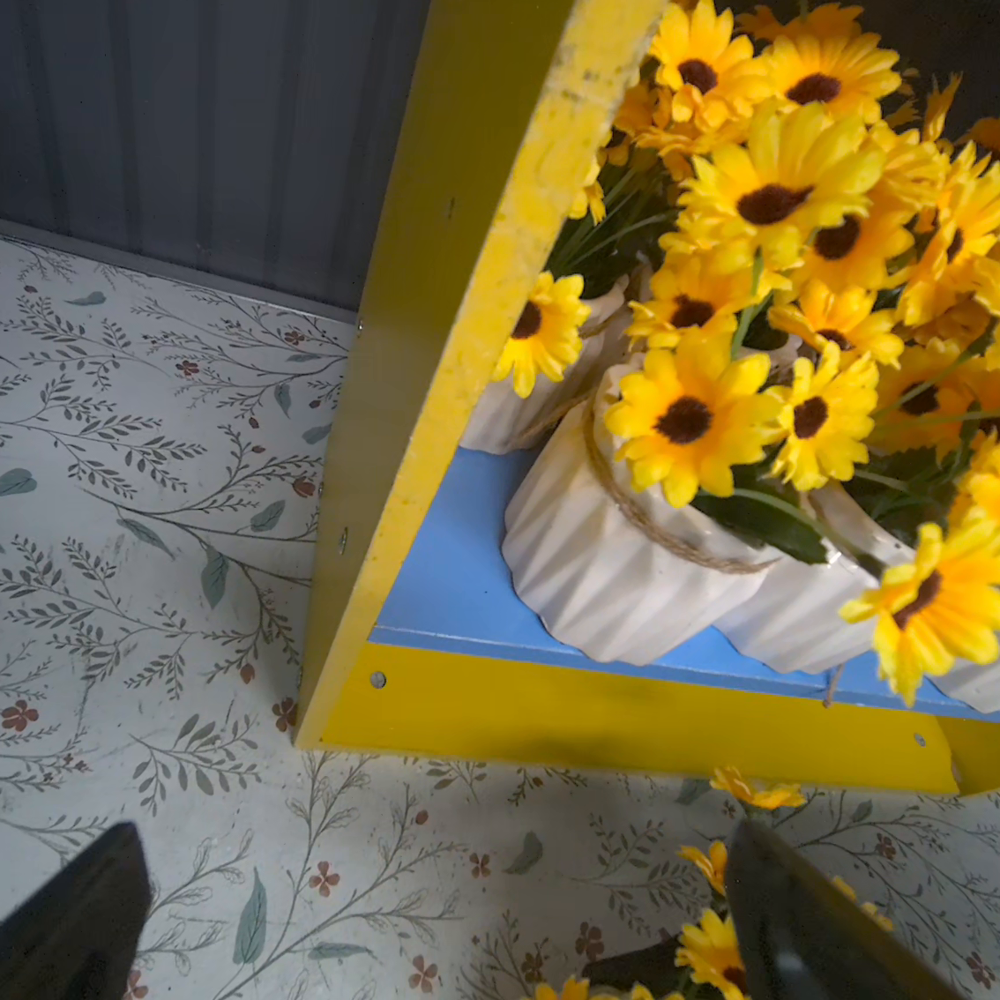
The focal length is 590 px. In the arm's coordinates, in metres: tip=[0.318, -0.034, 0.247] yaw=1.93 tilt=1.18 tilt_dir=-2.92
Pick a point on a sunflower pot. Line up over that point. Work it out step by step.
Sunflower pot: at (619, 597)
Going straight down, the gripper lands at: (274, 968)
Offset right in the image ≈ 0.083 m
Offset up in the image ≈ 0.088 m
Image right, in the arm's axes = (cos(yaw), sin(yaw)) = (cos(1.93), sin(1.93)) = (-0.352, 0.936)
Image up, in the arm's axes = (-sin(yaw), cos(yaw)) = (-0.936, -0.352)
Move = offset right · image right + offset up · image up = 0.083 · (-0.352, 0.936) + 0.088 · (-0.936, -0.352) = (-0.112, 0.047) m
New position = tip + move = (0.318, -0.034) + (-0.112, 0.047) = (0.206, 0.013) m
Distance to move = √((-0.112)² + 0.047²) = 0.121 m
Lined up before the move (within 0.02 m)? 0.121 ≥ 0.02, so no
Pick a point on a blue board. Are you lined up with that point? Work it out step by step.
Blue board: at (454, 608)
Going straight down, the gripper lands at: (274, 968)
Offset right in the image ≈ 0.037 m
Offset up in the image ≈ 0.098 m
Image right, in the arm's axes = (cos(yaw), sin(yaw)) = (cos(1.93), sin(1.93)) = (-0.352, 0.936)
Image up, in the arm's axes = (-sin(yaw), cos(yaw)) = (-0.936, -0.352)
Move = offset right · image right + offset up · image up = 0.037 · (-0.352, 0.936) + 0.098 · (-0.936, -0.352) = (-0.105, 0.000) m
New position = tip + move = (0.318, -0.034) + (-0.105, 0.000) = (0.213, -0.034) m
Distance to move = √((-0.105)² + 0.000²) = 0.105 m
Lined up (within 0.02 m)? 0.105 ≥ 0.02, so no
